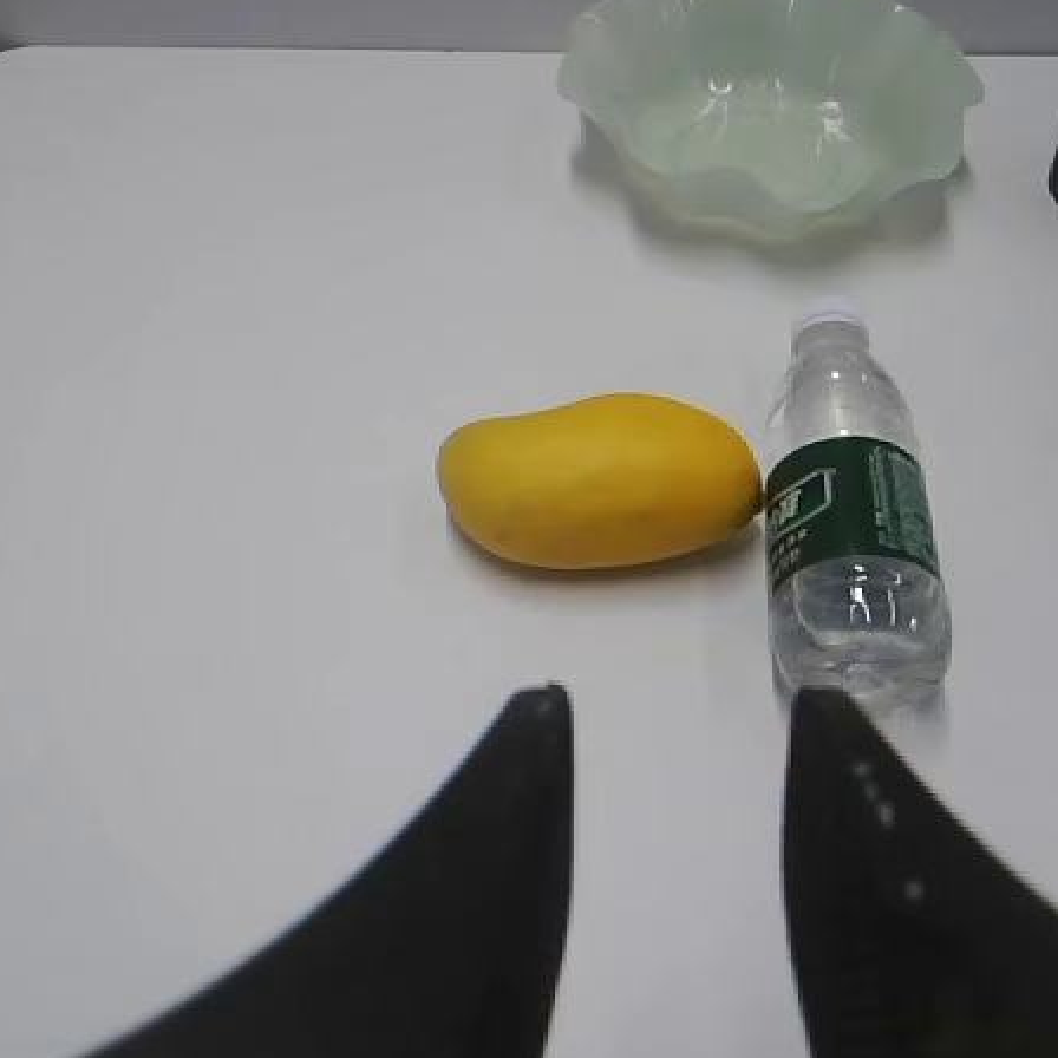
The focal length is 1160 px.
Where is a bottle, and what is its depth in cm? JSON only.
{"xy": [858, 615], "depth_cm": 37.5}
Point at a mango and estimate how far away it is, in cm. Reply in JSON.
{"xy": [622, 478], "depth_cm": 40.7}
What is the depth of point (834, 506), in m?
0.40
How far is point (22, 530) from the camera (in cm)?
44.1
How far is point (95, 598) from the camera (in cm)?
42.2
